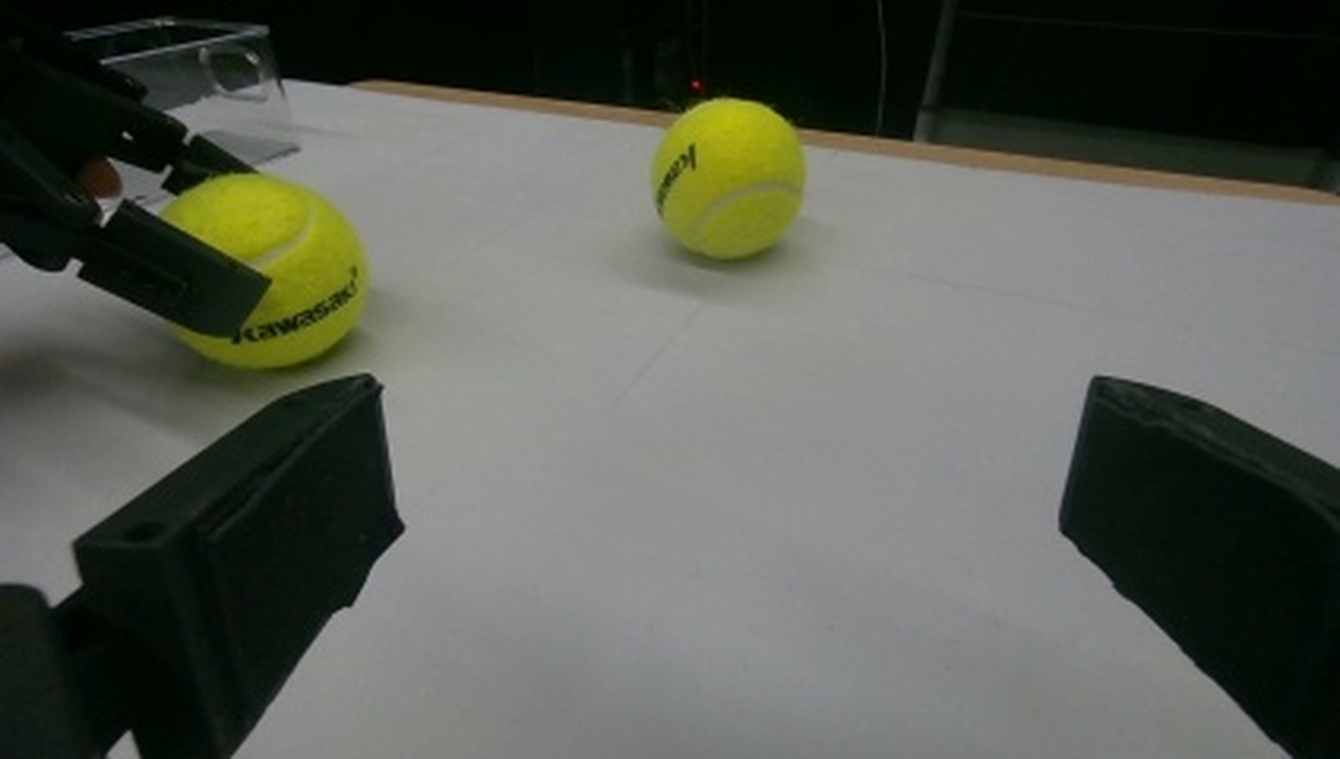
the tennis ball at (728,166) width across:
6.1 cm
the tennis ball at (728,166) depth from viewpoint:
26.1 cm
